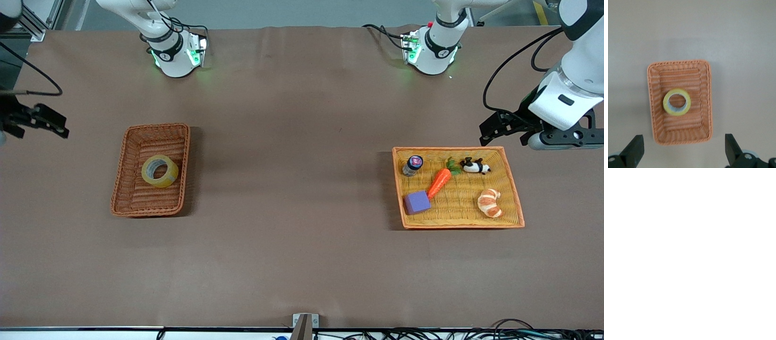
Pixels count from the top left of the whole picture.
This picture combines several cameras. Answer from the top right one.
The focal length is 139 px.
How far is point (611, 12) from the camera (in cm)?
54.5
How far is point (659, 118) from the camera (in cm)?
58.4
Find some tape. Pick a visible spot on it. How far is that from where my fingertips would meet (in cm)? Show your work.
Where the fingertips would meet: pixel (684, 136), depth ~ 16.4 cm
Tape: pixel (666, 106), depth ~ 57.4 cm
Forward = object depth - fingertip depth = 57.4 - 16.4 = 41.0 cm
Right of the fingertips ~ -10.2 cm
Down from the fingertips ~ 2.3 cm
Total distance = sqrt(forward**2 + right**2 + down**2) = sqrt(41.0**2 + (-10.2)**2 + 2.3**2) = 42.3 cm
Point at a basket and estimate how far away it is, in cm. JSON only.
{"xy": [701, 89], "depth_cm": 58.9}
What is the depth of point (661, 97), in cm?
59.5
